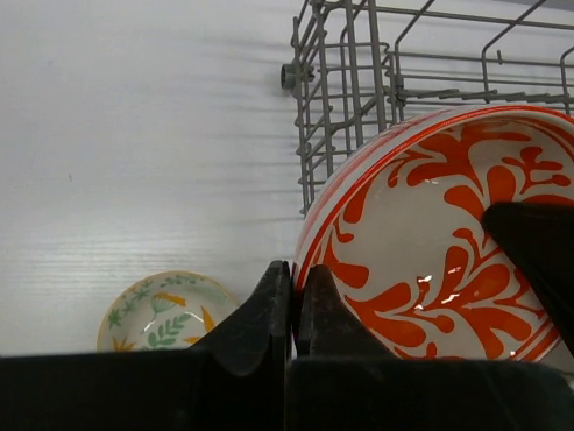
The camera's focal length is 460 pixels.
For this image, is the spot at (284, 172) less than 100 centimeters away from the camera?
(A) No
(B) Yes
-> B
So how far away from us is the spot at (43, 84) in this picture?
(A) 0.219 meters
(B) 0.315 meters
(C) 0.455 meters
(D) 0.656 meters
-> C
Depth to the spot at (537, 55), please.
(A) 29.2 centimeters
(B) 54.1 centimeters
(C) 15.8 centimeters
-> B
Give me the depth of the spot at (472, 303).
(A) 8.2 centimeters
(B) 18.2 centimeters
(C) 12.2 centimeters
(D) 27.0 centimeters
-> B
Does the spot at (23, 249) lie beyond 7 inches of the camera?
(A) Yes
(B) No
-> A
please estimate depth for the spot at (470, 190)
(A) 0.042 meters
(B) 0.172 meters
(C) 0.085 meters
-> B
